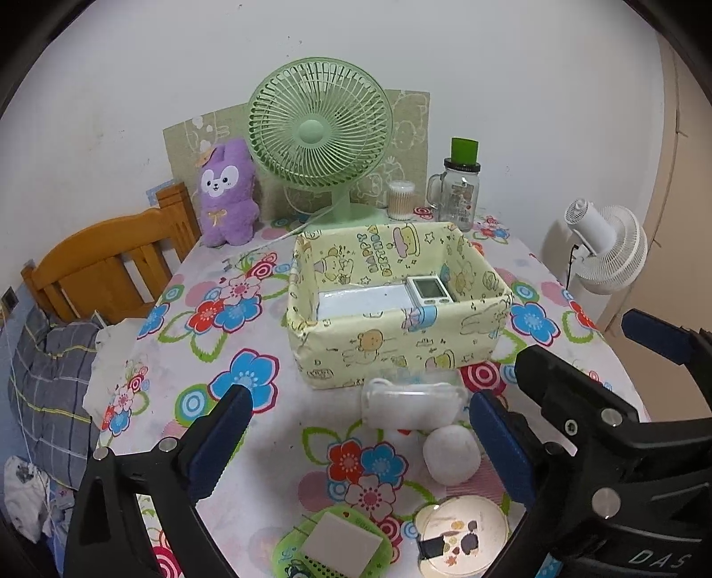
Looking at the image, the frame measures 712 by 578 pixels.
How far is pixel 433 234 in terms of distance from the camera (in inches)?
12.94

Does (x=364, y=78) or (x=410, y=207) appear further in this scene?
(x=410, y=207)

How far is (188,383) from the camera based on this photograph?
0.273 metres

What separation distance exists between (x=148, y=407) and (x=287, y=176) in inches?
14.93

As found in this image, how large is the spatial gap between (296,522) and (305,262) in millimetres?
265

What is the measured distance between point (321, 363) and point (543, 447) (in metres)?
0.183

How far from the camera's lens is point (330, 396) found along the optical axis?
0.865 feet

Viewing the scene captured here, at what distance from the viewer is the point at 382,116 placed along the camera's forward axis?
305 mm

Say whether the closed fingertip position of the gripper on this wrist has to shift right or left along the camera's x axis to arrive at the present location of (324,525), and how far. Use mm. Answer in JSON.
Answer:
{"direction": "left", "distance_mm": 24}

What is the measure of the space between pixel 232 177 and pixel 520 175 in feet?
2.306

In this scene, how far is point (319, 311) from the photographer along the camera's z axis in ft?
1.129

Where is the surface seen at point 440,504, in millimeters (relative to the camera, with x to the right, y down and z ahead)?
(65, 155, 171)

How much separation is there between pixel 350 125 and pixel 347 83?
62 mm

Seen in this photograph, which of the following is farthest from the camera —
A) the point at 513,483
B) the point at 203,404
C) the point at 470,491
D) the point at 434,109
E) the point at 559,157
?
the point at 559,157

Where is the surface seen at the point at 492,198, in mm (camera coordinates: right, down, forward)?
(354, -300, 621)

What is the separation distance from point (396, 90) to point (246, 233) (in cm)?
44.1

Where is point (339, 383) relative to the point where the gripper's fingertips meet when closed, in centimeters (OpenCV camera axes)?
(-1.8, 3.5, 12.4)

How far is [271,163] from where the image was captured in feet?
1.171

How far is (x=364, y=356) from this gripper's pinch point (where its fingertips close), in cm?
9.5

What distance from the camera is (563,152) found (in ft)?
1.710

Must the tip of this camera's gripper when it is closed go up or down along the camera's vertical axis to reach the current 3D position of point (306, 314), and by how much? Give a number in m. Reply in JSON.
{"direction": "up", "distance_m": 0.031}

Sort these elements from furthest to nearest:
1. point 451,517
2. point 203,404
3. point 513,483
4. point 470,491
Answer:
point 203,404 → point 470,491 → point 451,517 → point 513,483

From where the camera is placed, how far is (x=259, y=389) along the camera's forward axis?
0.888ft

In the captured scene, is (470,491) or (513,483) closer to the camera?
(513,483)

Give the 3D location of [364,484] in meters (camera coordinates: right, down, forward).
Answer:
(0.005, 0.146, 0.197)

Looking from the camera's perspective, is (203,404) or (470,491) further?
(203,404)

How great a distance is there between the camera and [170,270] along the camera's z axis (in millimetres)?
632
